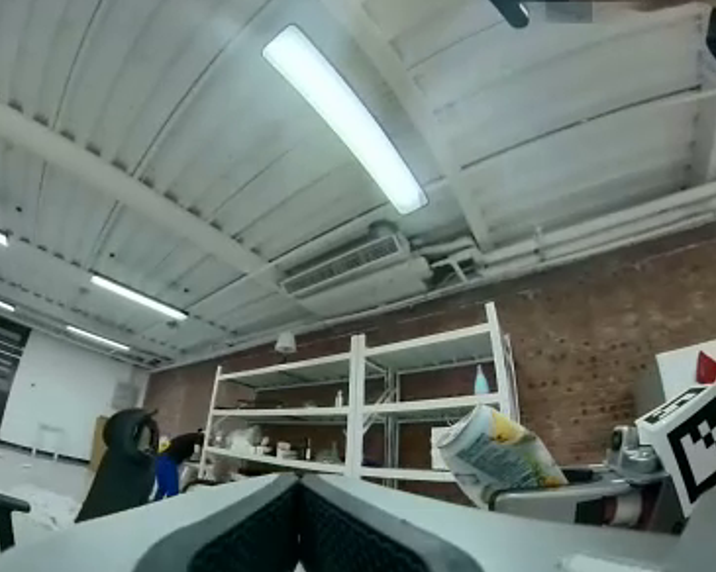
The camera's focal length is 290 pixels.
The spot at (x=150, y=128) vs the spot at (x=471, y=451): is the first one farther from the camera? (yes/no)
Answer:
yes
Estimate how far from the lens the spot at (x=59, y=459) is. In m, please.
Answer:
3.02 m
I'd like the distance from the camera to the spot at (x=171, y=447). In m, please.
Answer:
2.43 m
